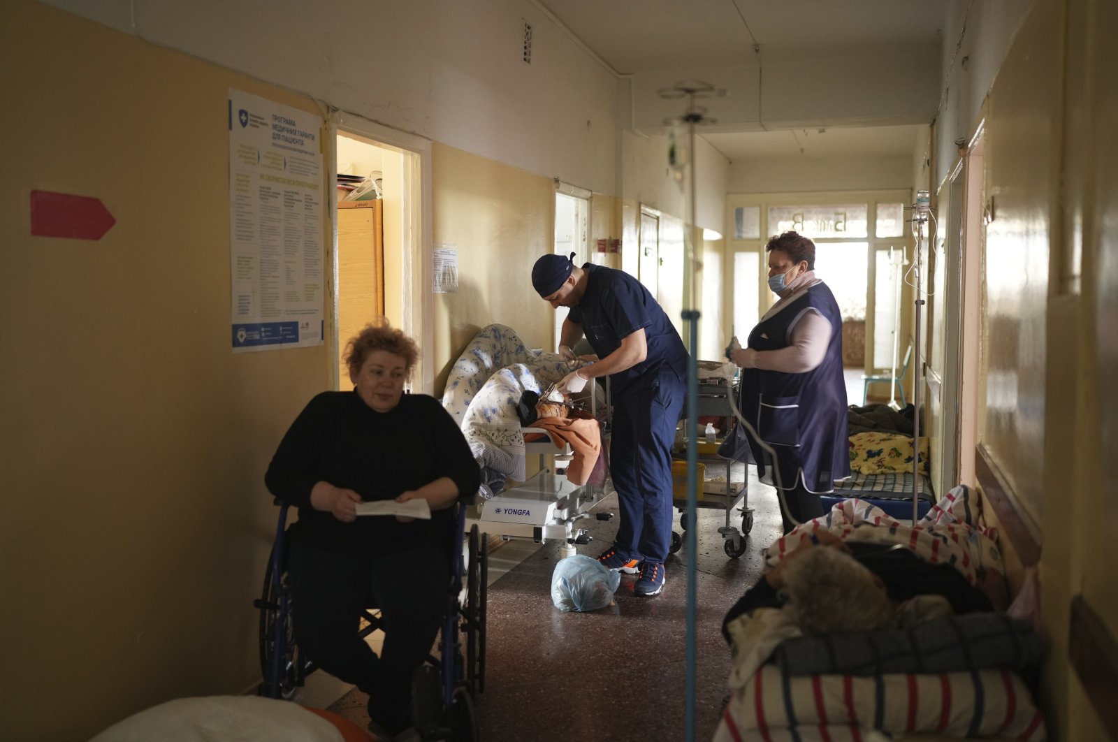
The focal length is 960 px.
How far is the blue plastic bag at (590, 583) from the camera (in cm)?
373.4
